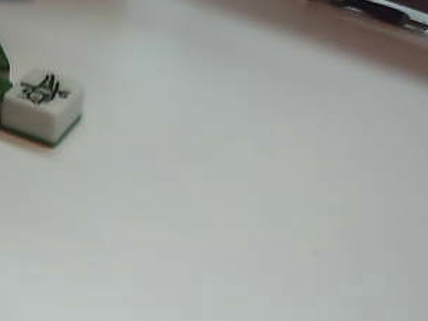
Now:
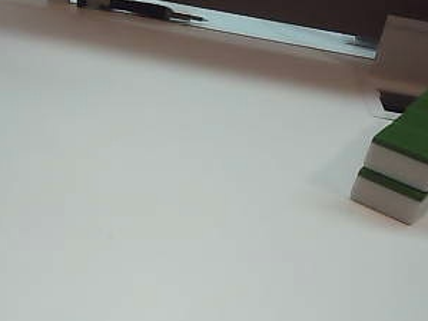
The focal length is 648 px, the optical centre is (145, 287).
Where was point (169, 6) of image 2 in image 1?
[406, 12]
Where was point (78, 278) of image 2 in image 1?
[278, 292]
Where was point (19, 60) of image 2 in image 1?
[243, 47]
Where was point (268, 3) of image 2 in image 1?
out of view
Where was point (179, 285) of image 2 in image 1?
out of view
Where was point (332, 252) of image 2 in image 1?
out of view
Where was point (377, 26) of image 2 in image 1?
out of view
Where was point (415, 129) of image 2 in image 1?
out of view
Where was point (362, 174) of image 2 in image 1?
out of view
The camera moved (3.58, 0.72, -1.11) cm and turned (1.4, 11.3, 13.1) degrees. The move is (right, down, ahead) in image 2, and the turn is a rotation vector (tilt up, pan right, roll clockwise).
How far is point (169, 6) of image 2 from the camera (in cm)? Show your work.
Match in image 1: (406, 12)
Lens distortion: small
Without the rotation = (406, 12) rotated by (-1.4, -11.3, -13.1) degrees = (204, 8)
Disparity in x = 204 - 169 = 35 px
Pixels from centre = 204 - 145 = 59 px
Depth = (focal length × move right - pixels from centre × move ahead) / disparity = (648 × 3.58 - 59 × (-1.11)) / 35 = (2319.84 - (-65.49)) / 35 = 2385.33 / 35 = 68.2 cm
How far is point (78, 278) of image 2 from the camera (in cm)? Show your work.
Match in image 1: (278, 292)
Lens distortion: small
Without the rotation = (278, 292) rotated by (-1.4, -11.3, -13.1) degrees = (149, 292)
Disparity in x = 149 - 78 = 71 px
Pixels from centre = 149 - 145 = 4 px
Depth = (focal length × move right - pixels from centre × move ahead) / disparity = (648 × 3.58 - 4 × (-1.11)) / 71 = (2319.84 - (-4.44)) / 71 = 2324.28 / 71 = 32.7 cm
